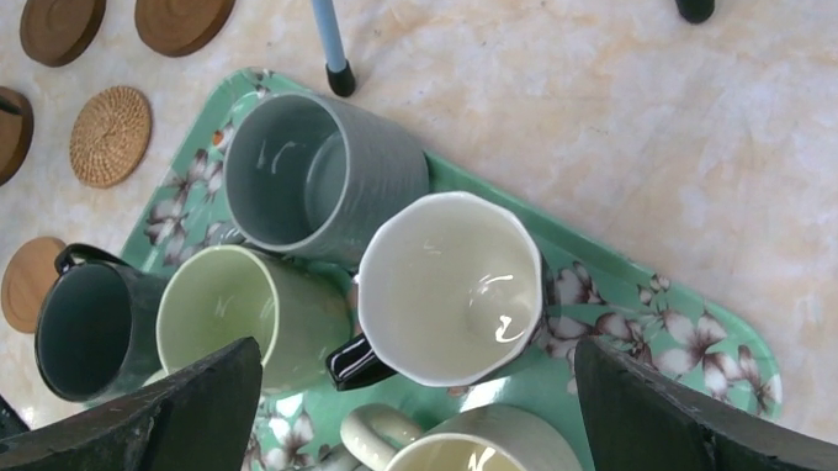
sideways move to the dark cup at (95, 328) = left: 23.8 centimeters
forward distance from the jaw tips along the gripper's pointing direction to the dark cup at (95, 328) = 13.7 centimeters
